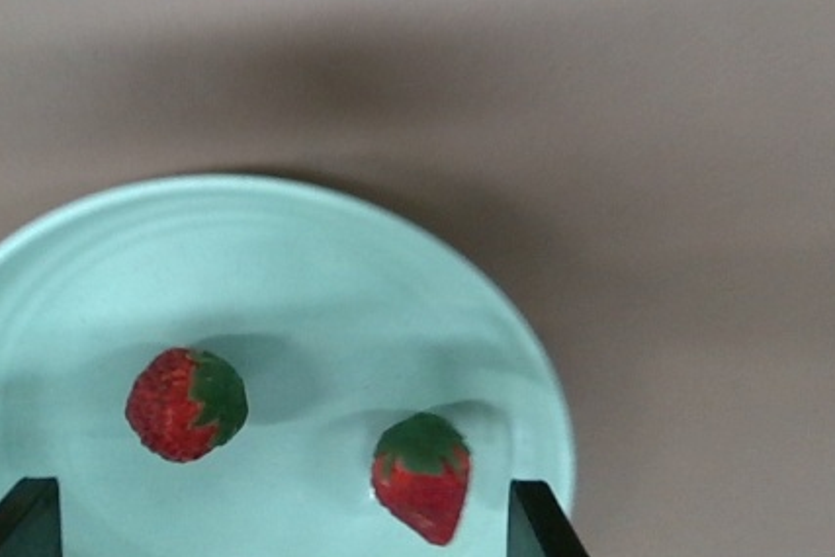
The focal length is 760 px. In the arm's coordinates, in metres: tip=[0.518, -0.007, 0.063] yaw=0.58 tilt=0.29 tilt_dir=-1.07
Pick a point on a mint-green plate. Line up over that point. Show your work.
Mint-green plate: at (257, 554)
Spot straight below the gripper: (305, 330)
Gap right in the picture ≈ -0.019 m
Gap up in the picture ≈ -0.086 m
Picture right, in the arm's axes = (cos(yaw), sin(yaw)) = (cos(0.58), sin(0.58)) = (0.836, 0.548)
Picture up, in the arm's axes = (-sin(yaw), cos(yaw)) = (-0.548, 0.836)
Move = gap right * picture right + gap up * picture up = -0.019 * (0.836, 0.548) + (-0.086) * (-0.548, 0.836) = (0.031, -0.082) m
Goal = tip + move = (0.518, -0.007) + (0.031, -0.082) = (0.549, -0.089) m
Length of the move = sqrt(0.031^2 + (-0.082)^2) = 0.088 m
Already lined up (within 0.02 m)? 0.088 >= 0.02, so no
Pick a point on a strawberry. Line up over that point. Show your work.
Strawberry: at (186, 401)
Spot straight below the gripper: (305, 330)
Gap right in the picture ≈ -0.031 m
Gap up in the picture ≈ -0.007 m
Picture right, in the arm's axes = (cos(yaw), sin(yaw)) = (cos(0.58), sin(0.58)) = (0.836, 0.548)
Picture up, in the arm's axes = (-sin(yaw), cos(yaw)) = (-0.548, 0.836)
Move = gap right * picture right + gap up * picture up = -0.031 * (0.836, 0.548) + (-0.007) * (-0.548, 0.836) = (-0.022, -0.023) m
Goal = tip + move = (0.518, -0.007) + (-0.022, -0.023) = (0.496, -0.030) m
Length of the move = sqrt((-0.022)^2 + (-0.023)^2) = 0.032 m
Already lined up (within 0.02 m)? 0.032 >= 0.02, so no
